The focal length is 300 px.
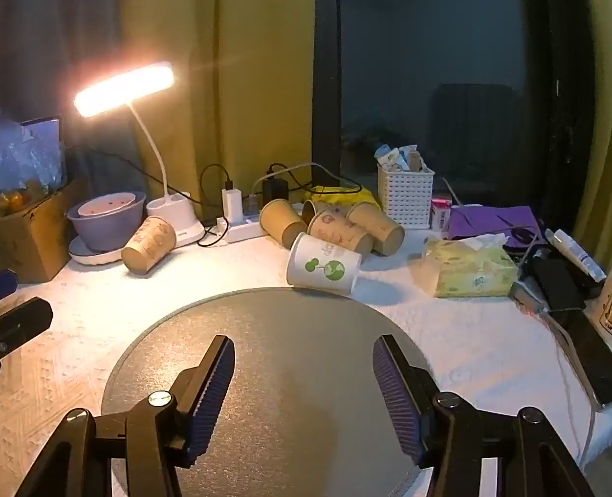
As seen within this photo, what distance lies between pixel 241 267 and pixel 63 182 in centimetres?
42.8

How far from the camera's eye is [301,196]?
23.96 inches

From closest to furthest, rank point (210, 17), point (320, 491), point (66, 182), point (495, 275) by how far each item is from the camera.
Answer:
point (320, 491)
point (495, 275)
point (210, 17)
point (66, 182)

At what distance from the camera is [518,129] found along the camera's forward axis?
82.4cm

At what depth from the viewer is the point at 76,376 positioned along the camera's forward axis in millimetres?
231

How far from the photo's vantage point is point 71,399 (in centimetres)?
20.4

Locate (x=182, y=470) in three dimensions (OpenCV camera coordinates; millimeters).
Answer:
(-92, 164, 164)

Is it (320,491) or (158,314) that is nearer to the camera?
(320,491)

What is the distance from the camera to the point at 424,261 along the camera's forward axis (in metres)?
0.403

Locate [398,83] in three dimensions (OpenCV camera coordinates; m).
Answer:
(0.220, -0.397, 0.621)

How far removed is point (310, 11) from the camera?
0.414 meters

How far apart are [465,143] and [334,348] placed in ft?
2.541

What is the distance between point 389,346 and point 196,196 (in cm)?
53.4

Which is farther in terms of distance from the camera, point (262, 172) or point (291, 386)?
point (262, 172)

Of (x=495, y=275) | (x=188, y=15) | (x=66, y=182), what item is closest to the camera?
(x=495, y=275)

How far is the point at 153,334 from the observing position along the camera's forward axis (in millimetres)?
302

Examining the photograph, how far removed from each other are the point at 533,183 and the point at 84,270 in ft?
4.348

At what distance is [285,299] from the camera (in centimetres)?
37.0

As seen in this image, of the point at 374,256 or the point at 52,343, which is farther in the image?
the point at 374,256

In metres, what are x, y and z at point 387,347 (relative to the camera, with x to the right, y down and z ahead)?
(0.030, 0.036, 0.103)

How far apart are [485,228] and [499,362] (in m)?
0.307

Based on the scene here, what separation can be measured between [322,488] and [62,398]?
26.3 centimetres

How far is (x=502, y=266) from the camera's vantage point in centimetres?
33.4
